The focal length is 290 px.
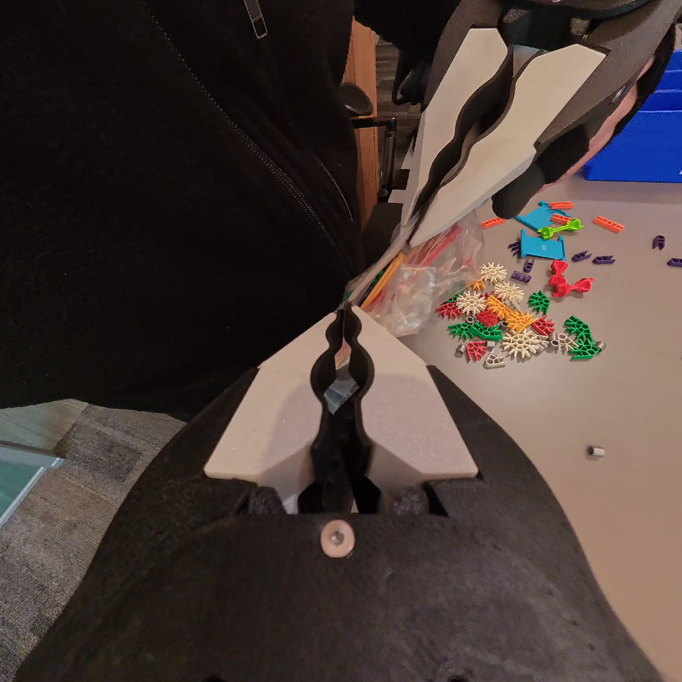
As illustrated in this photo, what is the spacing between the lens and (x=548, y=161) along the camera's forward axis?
0.145 metres

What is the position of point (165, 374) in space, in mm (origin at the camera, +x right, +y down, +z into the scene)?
(-130, 25, 212)

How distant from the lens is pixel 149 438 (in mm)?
1437

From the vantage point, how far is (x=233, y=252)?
19.6 cm

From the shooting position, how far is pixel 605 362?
0.324 metres

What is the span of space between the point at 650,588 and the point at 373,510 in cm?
22.2

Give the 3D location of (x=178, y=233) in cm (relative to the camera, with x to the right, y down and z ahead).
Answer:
(-9.4, -6.2, 16.6)

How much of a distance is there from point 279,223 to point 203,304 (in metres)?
0.079

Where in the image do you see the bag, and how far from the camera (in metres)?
(417, 291), 0.159 metres

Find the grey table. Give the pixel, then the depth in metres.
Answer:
(553, 406), 0.308 metres

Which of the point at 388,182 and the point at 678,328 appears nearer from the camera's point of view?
the point at 678,328

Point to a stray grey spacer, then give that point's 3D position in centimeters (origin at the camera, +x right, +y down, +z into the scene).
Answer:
[595,451], at (24.2, 10.5, 27.3)

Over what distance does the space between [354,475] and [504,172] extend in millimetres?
272

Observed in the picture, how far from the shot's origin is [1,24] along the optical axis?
9.3 cm

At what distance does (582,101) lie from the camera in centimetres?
11.9

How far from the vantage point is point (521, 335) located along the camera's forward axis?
34.6 centimetres

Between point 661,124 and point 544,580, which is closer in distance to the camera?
point 544,580

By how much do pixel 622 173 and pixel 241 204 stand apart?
61.6 cm

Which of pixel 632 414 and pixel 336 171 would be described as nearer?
pixel 336 171

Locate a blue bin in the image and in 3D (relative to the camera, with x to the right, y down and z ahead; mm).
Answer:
[642,140], at (440, -293, 417)

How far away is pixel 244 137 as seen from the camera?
0.165 metres
